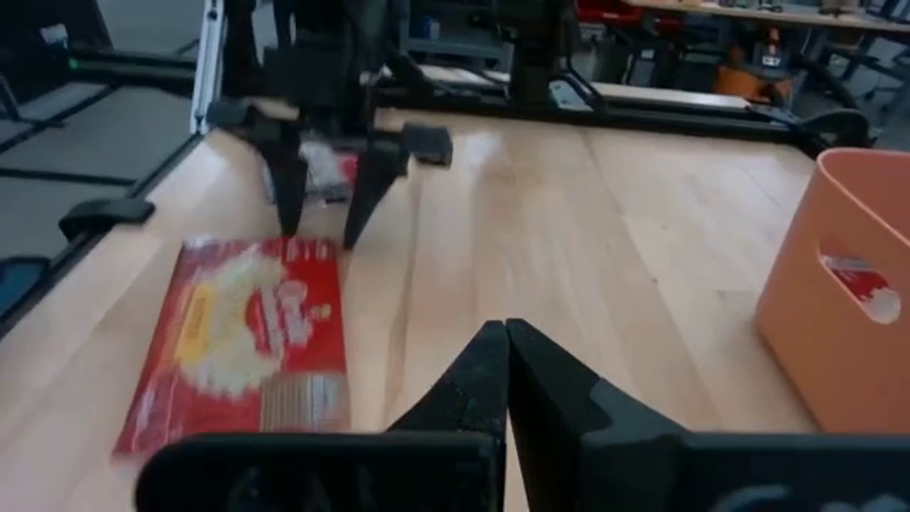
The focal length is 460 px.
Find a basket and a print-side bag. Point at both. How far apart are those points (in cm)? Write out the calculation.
Basket: pixel (832, 320), depth ~ 24.5 cm
Print-side bag: pixel (245, 370), depth ~ 24.5 cm
Difference across the image ~ 31.7 cm
Depth difference = 24.5 - 24.5 = 0.0 cm
Straight-line distance = sqrt(difference across the image**2 + depth difference**2) = sqrt(31.7**2 + 0.0**2) = 31.7 cm
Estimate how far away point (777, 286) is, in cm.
29.4
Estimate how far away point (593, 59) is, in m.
2.860
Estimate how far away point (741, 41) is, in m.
2.608
